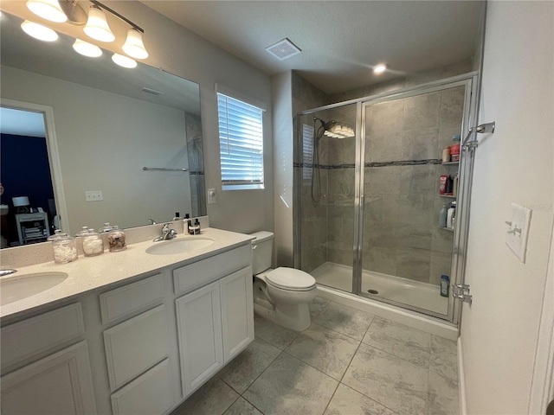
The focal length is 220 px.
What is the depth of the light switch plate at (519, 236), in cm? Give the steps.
Opposite edges: (525, 206), (518, 259)
Actual span: about 12.8 cm
Span in pixels = sqrt((525 - 518)^2 + (259 - 206)^2) = 53 px
Depth = focal length * actual span / span in pixels = 220 * 12.8 / 53 = 53.1 cm
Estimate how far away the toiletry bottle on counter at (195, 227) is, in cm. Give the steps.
Opposite edges: (194, 218), (194, 235)
Actual span: about 12.6 cm
Span in pixels = 235 - 218 = 17 px
Depth = focal length * actual span / span in pixels = 220 * 12.6 / 17 = 163.1 cm
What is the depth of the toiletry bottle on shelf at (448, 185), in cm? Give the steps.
Opposite edges: (449, 174), (447, 195)
Actual span: about 20.4 cm
Span in pixels = sqrt((449 - 447)^2 + (195 - 174)^2) = 21 px
Depth = focal length * actual span / span in pixels = 220 * 20.4 / 21 = 213.7 cm
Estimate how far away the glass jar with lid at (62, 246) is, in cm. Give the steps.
Opposite edges: (58, 229), (68, 262)
Actual span: about 17.2 cm
Span in pixels = sqrt((68 - 58)^2 + (262 - 229)^2) = 34 px
Depth = focal length * actual span / span in pixels = 220 * 17.2 / 34 = 111.3 cm
